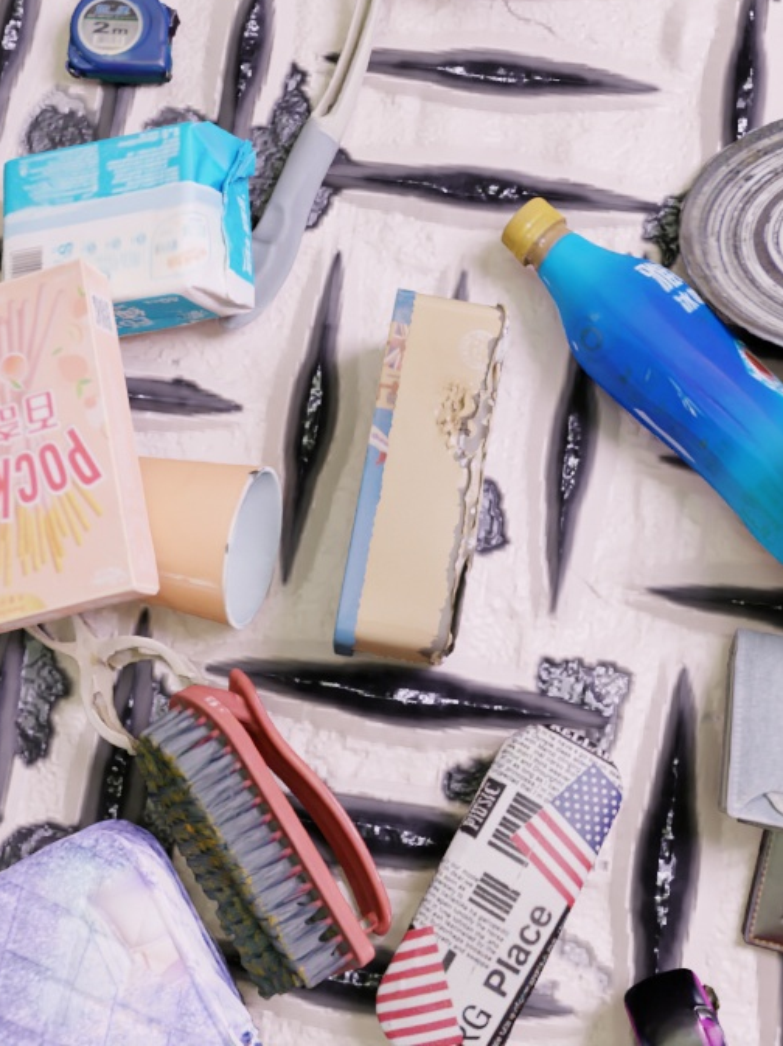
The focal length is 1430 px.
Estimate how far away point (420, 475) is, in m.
0.640
